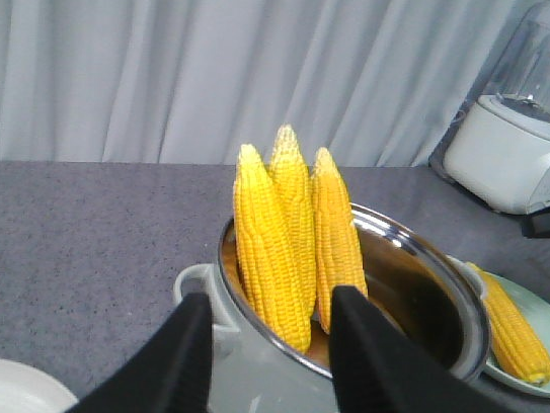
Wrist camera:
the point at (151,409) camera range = 8 cm.
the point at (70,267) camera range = 54 cm.
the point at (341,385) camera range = 12 cm.
